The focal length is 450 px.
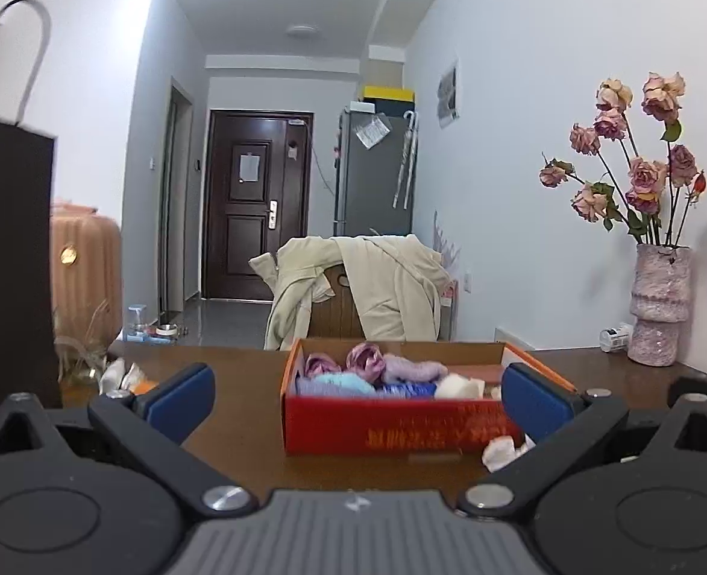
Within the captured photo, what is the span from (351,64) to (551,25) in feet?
11.40

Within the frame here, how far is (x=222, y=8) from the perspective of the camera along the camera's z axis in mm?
3048

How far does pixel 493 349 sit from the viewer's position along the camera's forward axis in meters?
0.67

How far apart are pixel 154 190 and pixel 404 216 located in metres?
1.91

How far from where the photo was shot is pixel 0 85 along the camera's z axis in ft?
7.42

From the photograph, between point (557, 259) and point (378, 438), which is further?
point (557, 259)

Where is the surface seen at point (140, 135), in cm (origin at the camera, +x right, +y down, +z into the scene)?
(-145.9, -101.3, 270.6)

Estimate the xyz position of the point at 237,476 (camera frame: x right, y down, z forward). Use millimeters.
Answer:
(-110, 182, 394)

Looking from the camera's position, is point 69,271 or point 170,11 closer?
point 69,271

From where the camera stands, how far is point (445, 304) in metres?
2.25

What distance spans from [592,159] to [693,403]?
1.21 m

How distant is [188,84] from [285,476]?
4138 millimetres

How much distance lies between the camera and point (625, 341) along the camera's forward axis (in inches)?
32.45

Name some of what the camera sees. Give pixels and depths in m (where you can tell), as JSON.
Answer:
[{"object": "folded lavender knit cloth", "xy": [320, 388]}, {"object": "chair", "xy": [334, 316], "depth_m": 1.318}, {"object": "ribbed lilac rolled sock", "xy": [416, 370], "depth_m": 0.619}, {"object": "dark brown wooden table", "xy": [241, 433], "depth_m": 0.484}, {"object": "crumpled white scrap", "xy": [501, 451], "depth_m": 0.423}]

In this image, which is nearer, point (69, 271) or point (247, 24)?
point (69, 271)

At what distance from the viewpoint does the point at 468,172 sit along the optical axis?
82.80 inches

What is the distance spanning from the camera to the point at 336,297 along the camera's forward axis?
52.18 inches

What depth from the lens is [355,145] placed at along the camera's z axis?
310.7cm
